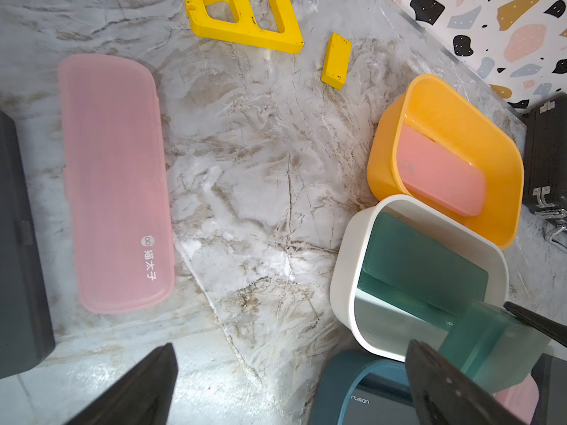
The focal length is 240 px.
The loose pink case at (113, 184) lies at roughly 0.220 meters from the camera.
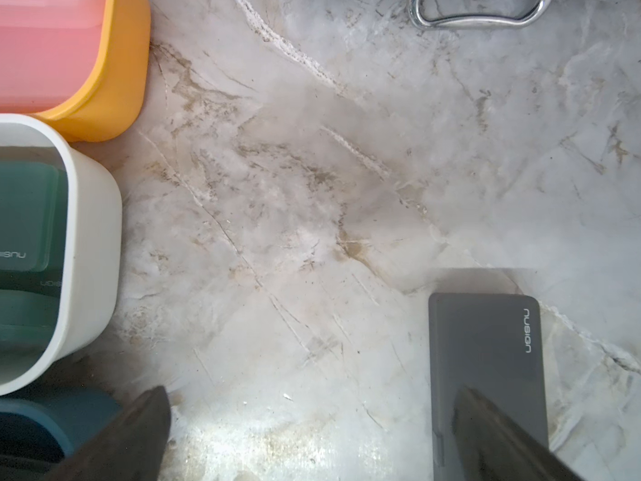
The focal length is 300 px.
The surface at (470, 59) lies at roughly 0.256 meters from the camera.
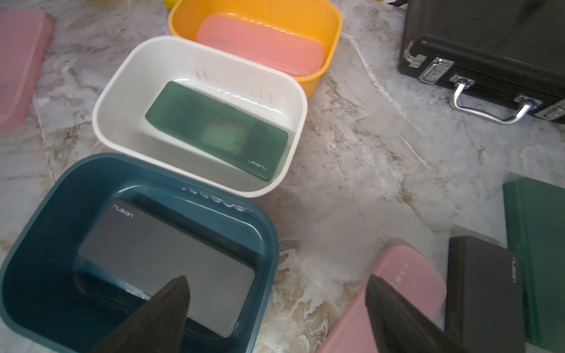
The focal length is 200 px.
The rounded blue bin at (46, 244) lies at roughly 0.207 meters from the camera.
